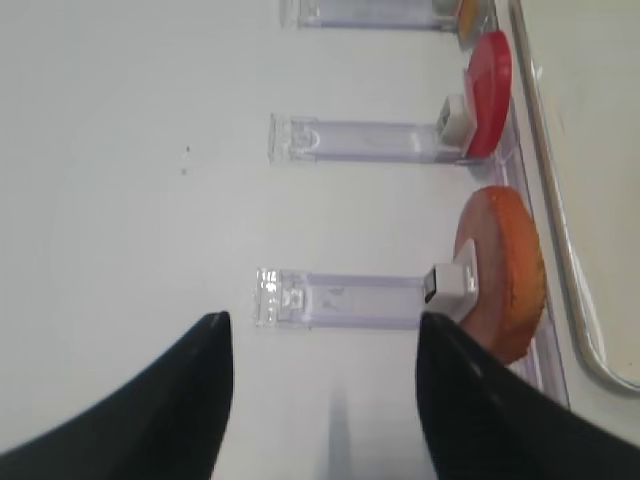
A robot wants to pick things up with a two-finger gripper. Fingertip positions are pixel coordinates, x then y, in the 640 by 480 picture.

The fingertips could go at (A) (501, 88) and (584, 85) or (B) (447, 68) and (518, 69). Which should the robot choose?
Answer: B

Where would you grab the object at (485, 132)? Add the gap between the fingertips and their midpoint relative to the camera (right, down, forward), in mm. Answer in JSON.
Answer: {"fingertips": [[460, 90], [513, 90]], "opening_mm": 35, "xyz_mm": [110, -84, 328]}

